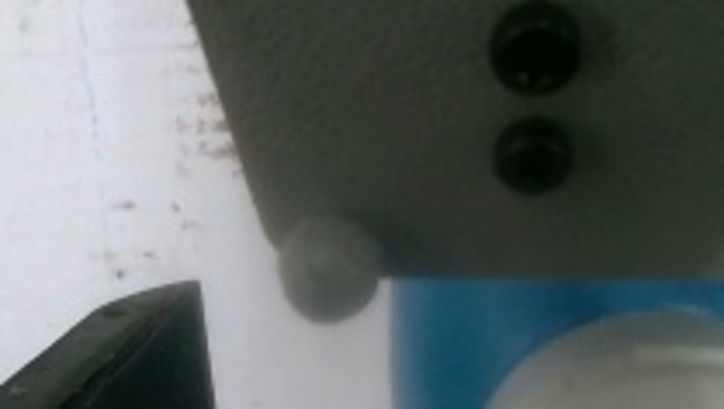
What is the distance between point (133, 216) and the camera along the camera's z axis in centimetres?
35.2

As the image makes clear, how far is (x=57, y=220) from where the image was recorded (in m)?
0.359

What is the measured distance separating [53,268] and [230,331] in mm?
86

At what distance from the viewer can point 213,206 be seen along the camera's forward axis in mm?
345

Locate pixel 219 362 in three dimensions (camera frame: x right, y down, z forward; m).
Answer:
(-0.065, 0.074, 0.355)

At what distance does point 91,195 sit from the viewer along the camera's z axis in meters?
0.354

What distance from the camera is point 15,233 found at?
363 millimetres

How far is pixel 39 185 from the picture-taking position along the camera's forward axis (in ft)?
1.174

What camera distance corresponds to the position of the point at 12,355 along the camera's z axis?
37.3 centimetres

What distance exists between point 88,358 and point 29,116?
0.303 m

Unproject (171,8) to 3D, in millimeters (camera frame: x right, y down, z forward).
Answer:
(-79, -82, 336)

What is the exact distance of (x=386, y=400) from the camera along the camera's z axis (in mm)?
343

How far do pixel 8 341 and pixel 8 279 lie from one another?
0.031m

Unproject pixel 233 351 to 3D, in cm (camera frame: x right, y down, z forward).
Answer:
(-5.8, 6.9, 35.3)

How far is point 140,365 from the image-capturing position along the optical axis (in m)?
0.082
